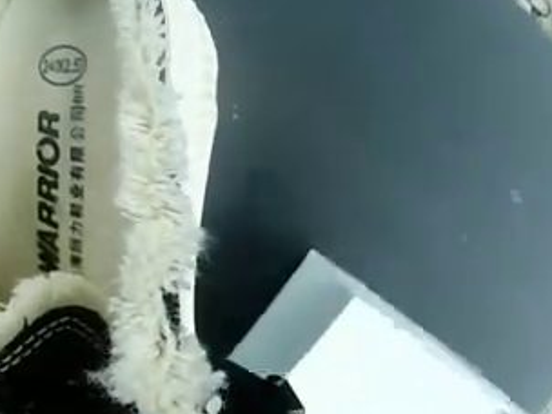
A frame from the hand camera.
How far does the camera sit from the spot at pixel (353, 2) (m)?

0.32 m

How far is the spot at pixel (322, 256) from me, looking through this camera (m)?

0.33 m

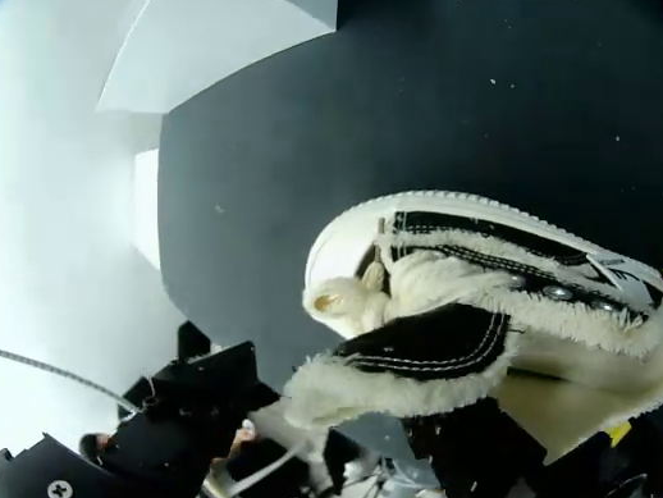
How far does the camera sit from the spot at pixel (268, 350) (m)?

0.27 m

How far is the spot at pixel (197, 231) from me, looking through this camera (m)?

0.31 m

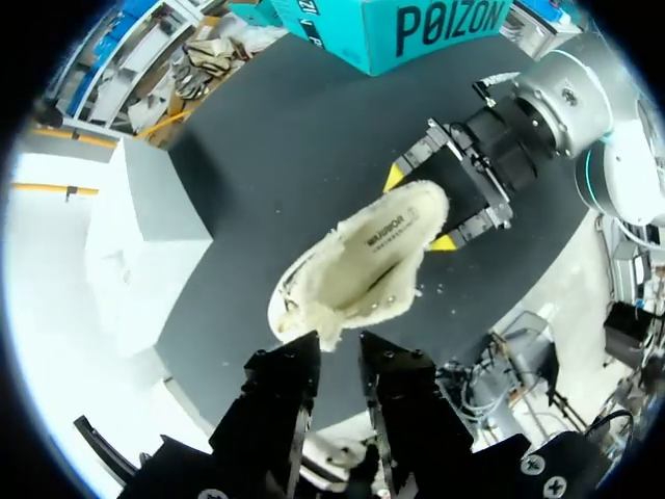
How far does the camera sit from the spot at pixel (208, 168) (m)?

0.32 m

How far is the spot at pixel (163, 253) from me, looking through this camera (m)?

0.24 m

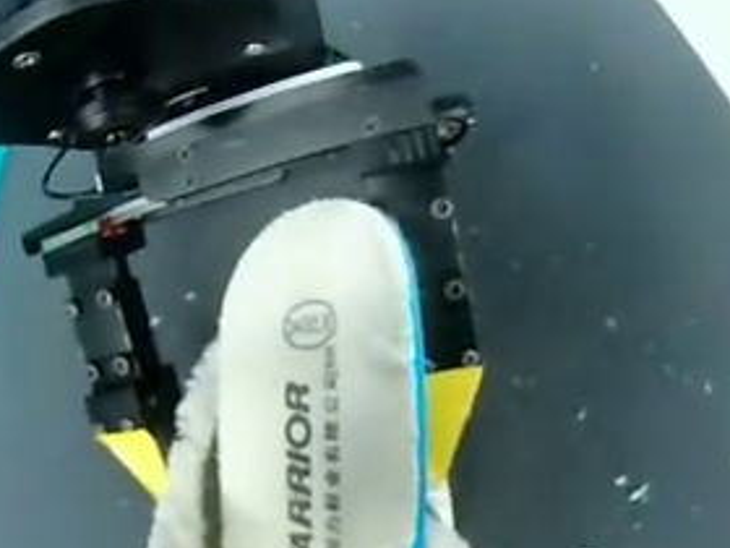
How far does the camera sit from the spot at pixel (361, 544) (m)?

0.11 m

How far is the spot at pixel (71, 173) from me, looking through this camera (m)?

0.28 m

